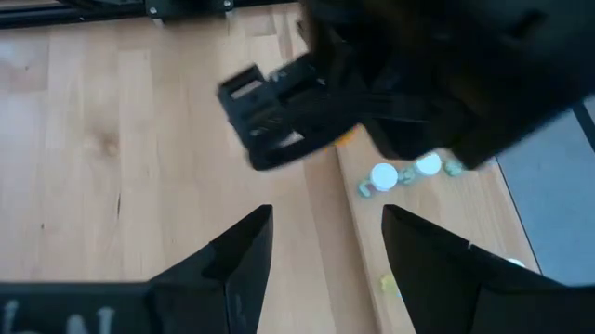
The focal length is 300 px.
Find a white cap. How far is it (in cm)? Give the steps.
Pixel: (383, 174)
Edge pixels: (374, 167), (393, 186)
Span in the image = √((393 − 374)² + (186 − 167)²) = 27 px
Physical span ≈ 2.6 cm
Depth = focal length × physical span ÷ span in the image = 300 × 2.6 ÷ 27 = 28.9 cm
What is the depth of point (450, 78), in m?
0.084
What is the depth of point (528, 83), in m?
0.064
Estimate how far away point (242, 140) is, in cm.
17.7
